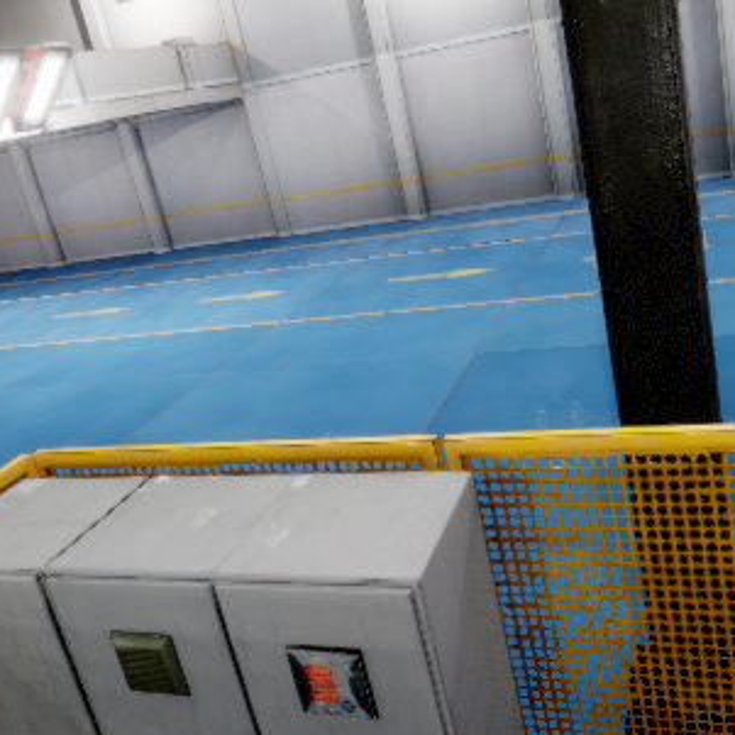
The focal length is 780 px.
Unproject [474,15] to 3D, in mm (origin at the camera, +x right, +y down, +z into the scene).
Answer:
(2502, -8207, 17279)

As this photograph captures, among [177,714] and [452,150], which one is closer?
[177,714]

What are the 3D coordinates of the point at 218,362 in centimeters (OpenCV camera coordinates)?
(-219, -14, 1211)

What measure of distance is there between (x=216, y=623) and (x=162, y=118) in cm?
2107

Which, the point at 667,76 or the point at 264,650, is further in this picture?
the point at 667,76

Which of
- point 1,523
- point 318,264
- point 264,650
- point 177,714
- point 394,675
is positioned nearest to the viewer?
point 394,675

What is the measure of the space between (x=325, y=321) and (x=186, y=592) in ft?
34.2

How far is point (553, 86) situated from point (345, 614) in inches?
665

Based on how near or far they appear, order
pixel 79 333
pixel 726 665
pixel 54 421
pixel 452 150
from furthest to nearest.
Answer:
pixel 452 150, pixel 79 333, pixel 54 421, pixel 726 665

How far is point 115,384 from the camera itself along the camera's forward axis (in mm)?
12240

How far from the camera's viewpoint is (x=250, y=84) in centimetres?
2008

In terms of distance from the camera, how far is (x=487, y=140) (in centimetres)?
1835

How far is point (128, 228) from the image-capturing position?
2371 cm

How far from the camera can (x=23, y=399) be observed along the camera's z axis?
12605 millimetres

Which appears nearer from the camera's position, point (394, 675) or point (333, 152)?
point (394, 675)

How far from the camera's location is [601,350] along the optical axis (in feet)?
30.0

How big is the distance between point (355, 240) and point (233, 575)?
1673 cm

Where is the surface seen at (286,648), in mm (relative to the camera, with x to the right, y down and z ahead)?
(-233, 842, 2522)

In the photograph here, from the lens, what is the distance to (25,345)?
15948 mm

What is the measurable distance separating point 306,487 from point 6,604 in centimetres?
111

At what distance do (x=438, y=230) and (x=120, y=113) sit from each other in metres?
7.18

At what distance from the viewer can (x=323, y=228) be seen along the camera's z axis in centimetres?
2103

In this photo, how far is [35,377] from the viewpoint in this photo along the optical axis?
13624 mm
